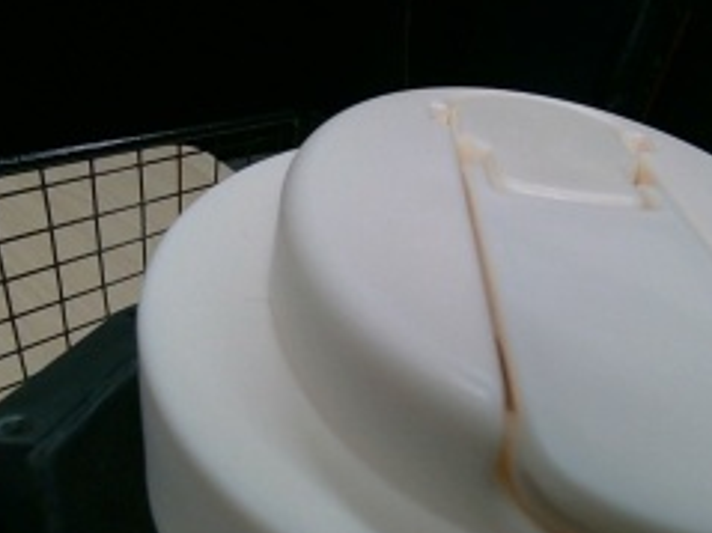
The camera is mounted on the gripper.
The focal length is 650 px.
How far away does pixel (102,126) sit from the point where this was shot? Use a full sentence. The range from the camera to pixel (102,126) is 119.7 cm.
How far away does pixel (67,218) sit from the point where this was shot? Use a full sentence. The range from the camera to pixel (67,218) is 43.9 cm.
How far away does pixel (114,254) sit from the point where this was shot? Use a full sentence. The range from the camera to pixel (114,254) is 41.6 cm.
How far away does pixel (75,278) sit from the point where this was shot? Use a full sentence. The range from the camera to pixel (75,278) is 39.4 cm.
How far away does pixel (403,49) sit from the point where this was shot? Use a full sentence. The range from the camera to pixel (403,49) is 139.9 cm.
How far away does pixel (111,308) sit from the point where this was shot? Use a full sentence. The range from the camera to pixel (111,308) is 37.7 cm.
